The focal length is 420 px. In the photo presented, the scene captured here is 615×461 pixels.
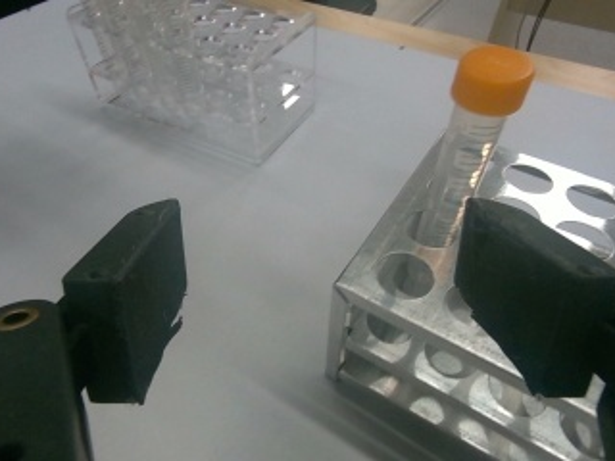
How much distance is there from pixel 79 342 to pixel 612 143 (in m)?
0.362

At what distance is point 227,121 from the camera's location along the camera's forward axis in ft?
0.902

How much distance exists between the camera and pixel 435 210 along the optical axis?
15.7cm

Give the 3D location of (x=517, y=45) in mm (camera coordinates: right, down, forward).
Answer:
(700, -619, 1412)

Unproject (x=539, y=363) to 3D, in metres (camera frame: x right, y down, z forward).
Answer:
(0.043, 0.025, 0.079)

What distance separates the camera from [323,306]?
21.3 cm

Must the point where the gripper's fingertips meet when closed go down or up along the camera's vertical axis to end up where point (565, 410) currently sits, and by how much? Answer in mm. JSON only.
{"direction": "down", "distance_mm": 39}

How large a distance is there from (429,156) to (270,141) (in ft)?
0.461

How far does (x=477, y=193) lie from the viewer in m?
0.163

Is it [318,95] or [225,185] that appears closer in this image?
[225,185]

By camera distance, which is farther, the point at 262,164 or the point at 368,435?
the point at 262,164

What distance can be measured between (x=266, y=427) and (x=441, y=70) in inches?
13.12

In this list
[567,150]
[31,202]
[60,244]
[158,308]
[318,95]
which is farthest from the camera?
[318,95]

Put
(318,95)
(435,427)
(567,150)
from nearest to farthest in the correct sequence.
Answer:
(435,427)
(567,150)
(318,95)

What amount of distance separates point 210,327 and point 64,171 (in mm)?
166

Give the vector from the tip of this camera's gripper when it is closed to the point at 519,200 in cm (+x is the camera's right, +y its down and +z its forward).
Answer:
(7.5, -1.8, 4.7)

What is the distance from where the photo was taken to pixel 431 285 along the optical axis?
0.135m

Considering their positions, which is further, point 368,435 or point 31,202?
point 31,202

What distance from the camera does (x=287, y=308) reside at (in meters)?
0.212

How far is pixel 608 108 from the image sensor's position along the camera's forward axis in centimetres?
33.7

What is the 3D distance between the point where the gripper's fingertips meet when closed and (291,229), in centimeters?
13.6

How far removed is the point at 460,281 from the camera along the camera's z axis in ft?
0.333

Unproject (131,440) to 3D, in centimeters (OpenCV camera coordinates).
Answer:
(-7.2, 8.7, 16.8)

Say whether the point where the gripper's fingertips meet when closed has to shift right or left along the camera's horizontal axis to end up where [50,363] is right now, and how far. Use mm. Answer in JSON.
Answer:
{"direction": "left", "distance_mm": 39}

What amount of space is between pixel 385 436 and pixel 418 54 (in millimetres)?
342

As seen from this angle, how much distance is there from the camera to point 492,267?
0.296 feet

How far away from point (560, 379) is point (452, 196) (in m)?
0.088
